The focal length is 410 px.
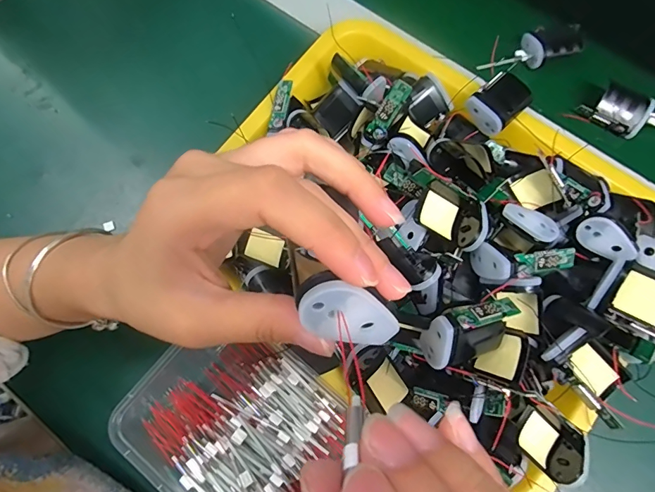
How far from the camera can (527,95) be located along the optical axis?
1.064 ft

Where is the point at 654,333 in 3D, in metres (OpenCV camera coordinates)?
(0.188, 0.050, 0.236)

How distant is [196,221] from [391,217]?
6.5 centimetres

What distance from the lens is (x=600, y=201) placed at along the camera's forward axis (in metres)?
0.28

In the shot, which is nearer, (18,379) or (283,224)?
(283,224)

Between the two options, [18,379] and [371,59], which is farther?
[371,59]

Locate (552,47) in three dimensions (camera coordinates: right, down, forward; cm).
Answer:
(20.1, -17.7, 36.6)

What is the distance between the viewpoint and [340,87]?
1.095ft

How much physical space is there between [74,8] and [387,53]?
1.028 ft

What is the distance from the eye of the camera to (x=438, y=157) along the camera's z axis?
0.986 feet

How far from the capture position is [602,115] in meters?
0.36

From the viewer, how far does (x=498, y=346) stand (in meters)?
0.24

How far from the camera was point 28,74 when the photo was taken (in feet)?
1.26

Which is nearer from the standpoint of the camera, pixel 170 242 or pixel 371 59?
pixel 170 242

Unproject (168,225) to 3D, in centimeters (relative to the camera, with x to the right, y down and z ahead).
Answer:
(-4.8, -0.6, 12.5)

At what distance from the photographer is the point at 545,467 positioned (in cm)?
25.9

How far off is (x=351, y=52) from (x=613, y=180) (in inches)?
9.22

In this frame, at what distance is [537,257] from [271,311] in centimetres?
17.9

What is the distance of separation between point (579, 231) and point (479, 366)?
0.11 metres

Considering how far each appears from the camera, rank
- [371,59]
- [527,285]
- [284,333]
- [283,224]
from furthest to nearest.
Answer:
1. [371,59]
2. [527,285]
3. [284,333]
4. [283,224]

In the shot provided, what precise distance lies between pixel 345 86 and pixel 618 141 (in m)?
0.26

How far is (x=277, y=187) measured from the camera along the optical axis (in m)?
0.11

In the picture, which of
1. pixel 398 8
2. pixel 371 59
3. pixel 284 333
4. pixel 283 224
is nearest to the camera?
pixel 283 224
